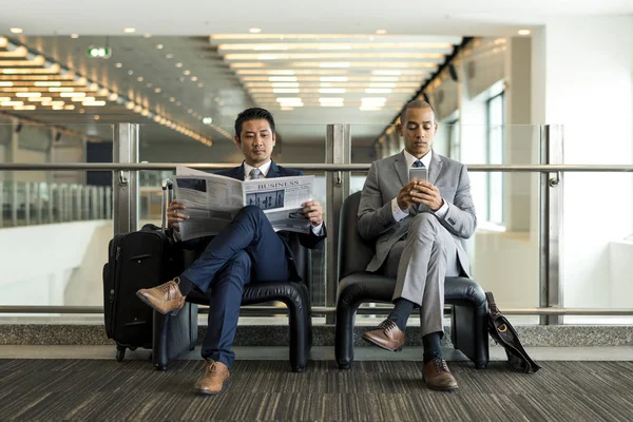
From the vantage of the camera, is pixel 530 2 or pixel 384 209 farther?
pixel 530 2

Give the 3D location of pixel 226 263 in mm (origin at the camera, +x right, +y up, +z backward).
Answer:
(-390, -226, -2998)

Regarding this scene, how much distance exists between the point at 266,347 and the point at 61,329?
3.69 ft

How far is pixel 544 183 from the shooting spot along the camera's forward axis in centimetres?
386

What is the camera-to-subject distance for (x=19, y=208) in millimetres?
4070

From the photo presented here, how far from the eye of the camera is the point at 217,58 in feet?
39.0

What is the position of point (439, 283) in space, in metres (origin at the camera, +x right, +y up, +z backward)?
(0.53, -0.31, -2.97)

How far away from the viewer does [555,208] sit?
3.83 metres

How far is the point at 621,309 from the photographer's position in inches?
153

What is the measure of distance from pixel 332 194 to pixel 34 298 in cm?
179

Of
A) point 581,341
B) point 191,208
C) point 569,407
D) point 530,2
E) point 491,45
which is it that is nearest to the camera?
point 569,407

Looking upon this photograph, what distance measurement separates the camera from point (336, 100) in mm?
14867

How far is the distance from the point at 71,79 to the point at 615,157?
11437 millimetres

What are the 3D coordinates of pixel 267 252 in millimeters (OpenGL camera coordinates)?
(-223, -189, -3148)

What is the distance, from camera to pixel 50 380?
2.96 meters

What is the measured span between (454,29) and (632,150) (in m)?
5.15

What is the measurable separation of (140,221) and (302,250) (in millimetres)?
1009

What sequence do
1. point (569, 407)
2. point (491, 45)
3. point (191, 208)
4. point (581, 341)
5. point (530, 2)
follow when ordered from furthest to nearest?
point (491, 45)
point (530, 2)
point (581, 341)
point (191, 208)
point (569, 407)

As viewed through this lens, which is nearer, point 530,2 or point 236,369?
point 236,369

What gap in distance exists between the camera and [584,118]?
8.37 m

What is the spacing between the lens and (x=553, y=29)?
850cm

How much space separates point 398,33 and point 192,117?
688cm

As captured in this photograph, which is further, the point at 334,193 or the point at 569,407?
the point at 334,193
